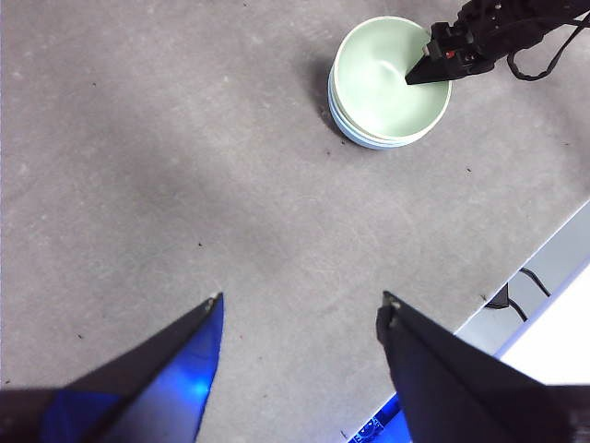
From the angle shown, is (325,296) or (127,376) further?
(325,296)

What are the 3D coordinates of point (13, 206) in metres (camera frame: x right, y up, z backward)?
(-0.310, 0.017, -0.452)

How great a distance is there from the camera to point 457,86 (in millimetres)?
581

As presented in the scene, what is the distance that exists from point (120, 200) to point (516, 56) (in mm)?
576

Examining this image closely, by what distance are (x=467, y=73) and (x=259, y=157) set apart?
251mm

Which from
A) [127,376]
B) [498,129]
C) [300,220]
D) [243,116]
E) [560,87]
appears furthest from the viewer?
[560,87]

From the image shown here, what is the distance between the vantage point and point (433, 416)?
93 mm

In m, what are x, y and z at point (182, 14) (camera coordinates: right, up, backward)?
(-0.158, 0.276, -0.559)

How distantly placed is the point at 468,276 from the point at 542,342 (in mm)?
107

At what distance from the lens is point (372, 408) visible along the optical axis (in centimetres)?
43.3

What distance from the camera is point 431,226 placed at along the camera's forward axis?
508 mm

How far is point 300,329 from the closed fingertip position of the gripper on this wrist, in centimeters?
33.7

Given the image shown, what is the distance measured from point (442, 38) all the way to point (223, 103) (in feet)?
0.866

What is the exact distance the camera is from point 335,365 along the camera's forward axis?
17.41 inches

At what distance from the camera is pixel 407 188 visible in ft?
1.708

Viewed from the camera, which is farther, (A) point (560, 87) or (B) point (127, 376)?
(A) point (560, 87)

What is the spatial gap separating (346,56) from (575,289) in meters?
0.390

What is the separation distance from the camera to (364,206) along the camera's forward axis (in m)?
0.505

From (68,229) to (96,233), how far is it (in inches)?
1.14

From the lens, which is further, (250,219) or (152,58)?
(152,58)

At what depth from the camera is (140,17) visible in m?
0.549

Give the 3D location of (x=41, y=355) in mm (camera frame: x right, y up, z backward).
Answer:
(-254, -130, -409)

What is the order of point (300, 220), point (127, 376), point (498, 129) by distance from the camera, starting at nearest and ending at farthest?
point (127, 376), point (300, 220), point (498, 129)

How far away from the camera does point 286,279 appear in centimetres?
46.4

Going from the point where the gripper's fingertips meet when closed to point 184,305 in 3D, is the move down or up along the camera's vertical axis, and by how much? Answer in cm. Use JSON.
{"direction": "down", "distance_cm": 5.8}

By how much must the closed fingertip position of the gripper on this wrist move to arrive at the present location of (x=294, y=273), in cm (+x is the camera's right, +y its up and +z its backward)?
(-0.9, -2.8, -34.4)

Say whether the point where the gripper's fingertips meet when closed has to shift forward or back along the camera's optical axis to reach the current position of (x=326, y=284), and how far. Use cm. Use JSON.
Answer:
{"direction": "forward", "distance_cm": 34.5}
